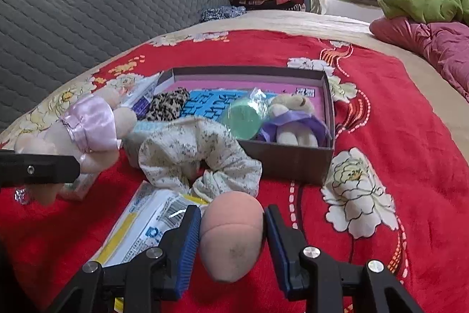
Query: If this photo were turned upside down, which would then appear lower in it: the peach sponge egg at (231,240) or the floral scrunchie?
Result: the floral scrunchie
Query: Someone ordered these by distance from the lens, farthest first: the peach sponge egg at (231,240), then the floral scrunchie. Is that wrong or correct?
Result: wrong
